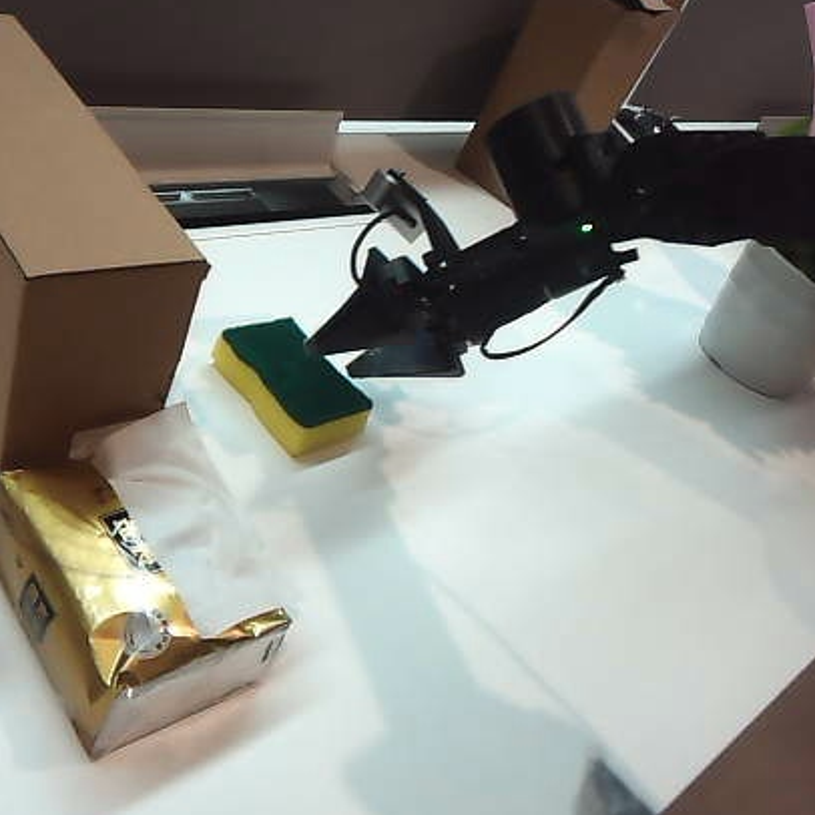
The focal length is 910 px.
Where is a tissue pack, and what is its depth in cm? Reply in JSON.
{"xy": [129, 609], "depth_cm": 41.5}
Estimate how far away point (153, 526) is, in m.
0.451
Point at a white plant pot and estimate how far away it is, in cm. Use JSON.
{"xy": [773, 316], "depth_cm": 89.8}
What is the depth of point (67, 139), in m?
0.466
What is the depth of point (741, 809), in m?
1.586
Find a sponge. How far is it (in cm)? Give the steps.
Pixel: (294, 386)
Edge pixels: (234, 328), (345, 444)
Size in the image = √((345 - 234)² + (444 - 328)²) = 161 px
Real size ≈ 11.5 cm
Depth = focal length × real size / size in the image = 910 × 11.5 / 161 = 65.0 cm
